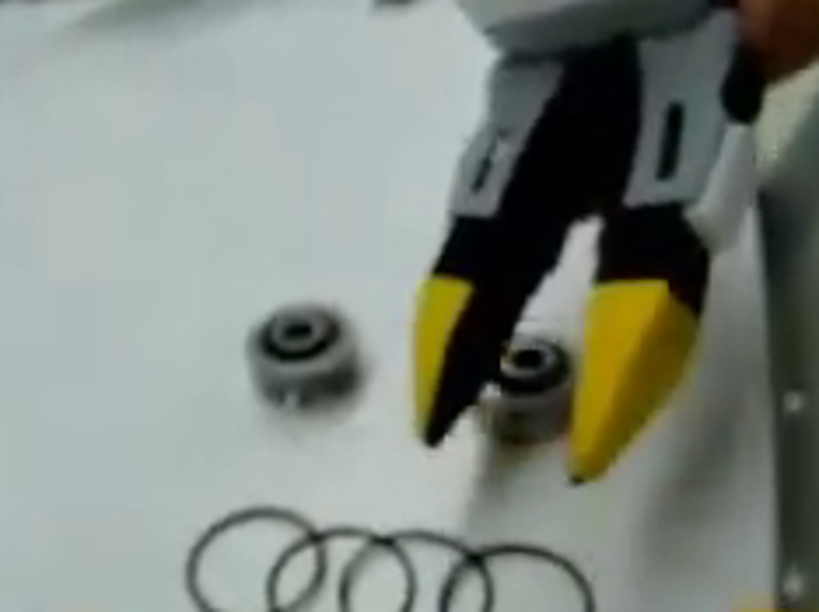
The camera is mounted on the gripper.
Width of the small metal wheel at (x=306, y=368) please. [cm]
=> Roughly 3.9cm
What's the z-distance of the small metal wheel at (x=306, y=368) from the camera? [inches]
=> Roughly 10.2in
